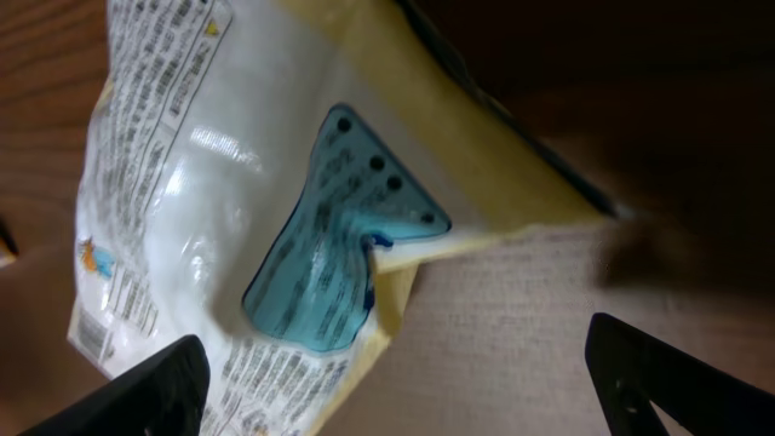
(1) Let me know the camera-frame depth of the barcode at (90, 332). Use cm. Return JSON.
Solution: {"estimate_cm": 15.7}
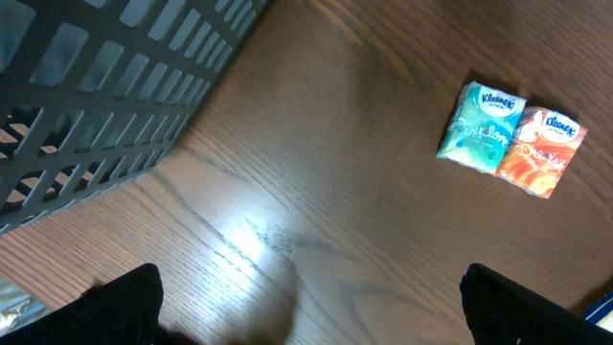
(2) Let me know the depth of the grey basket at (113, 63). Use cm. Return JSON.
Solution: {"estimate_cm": 15.1}
